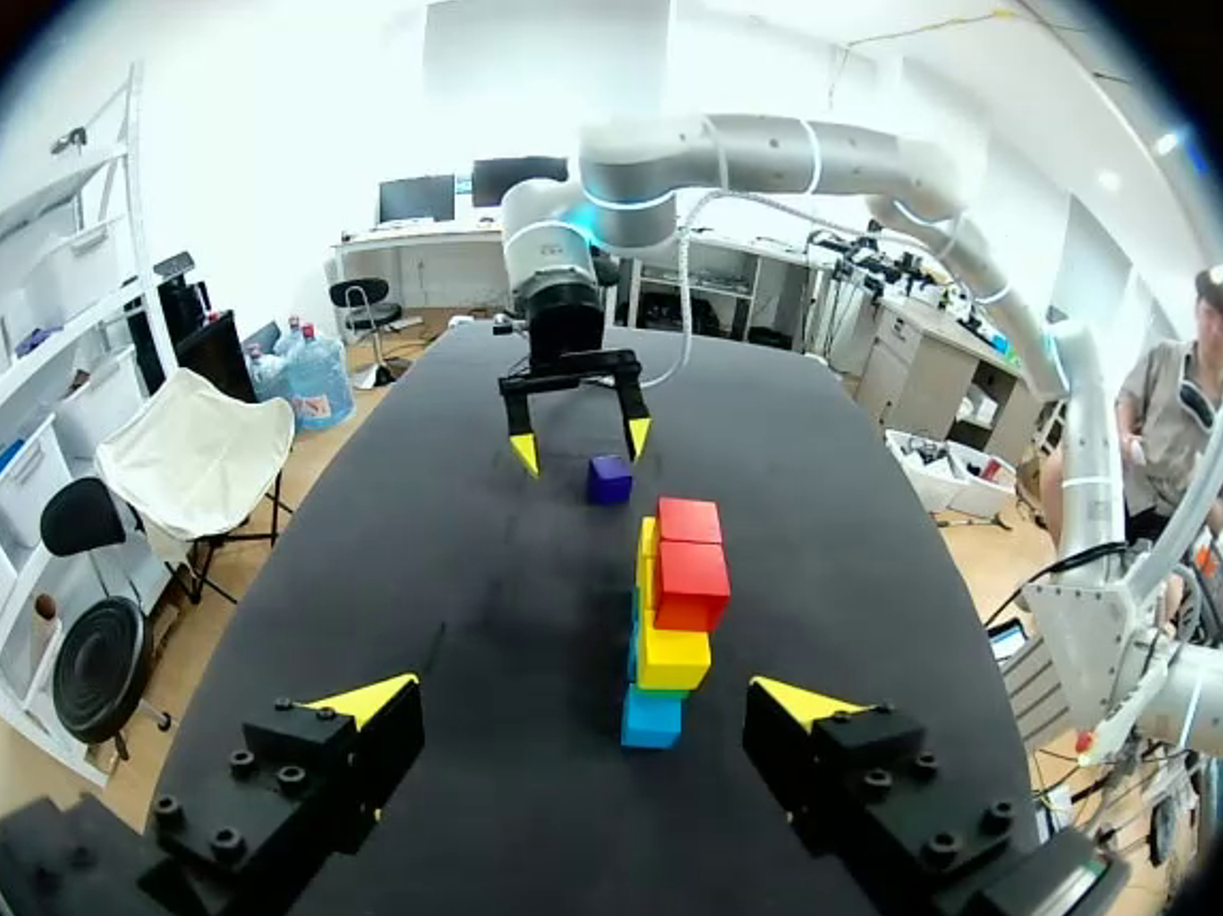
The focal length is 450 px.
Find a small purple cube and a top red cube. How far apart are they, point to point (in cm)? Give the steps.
Small purple cube: pixel (611, 472), depth ≈ 39.0 cm
Top red cube: pixel (681, 519), depth ≈ 22.3 cm
Gap in the image plane ≈ 4.8 cm
Depth gap = 39.0 - 22.3 = 16.7 cm
Total distance = √(gap in the image plane² + depth gap²) = √(4.8² + 16.7²) = 17.4 cm
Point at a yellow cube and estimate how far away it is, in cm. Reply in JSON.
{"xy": [673, 658], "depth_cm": 19.6}
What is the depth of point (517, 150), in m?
2.251
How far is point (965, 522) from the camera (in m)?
1.601
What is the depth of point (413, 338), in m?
2.682
